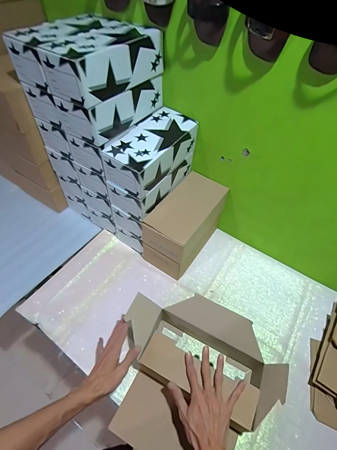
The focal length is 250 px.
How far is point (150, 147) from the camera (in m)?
0.643
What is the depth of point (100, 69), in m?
0.533
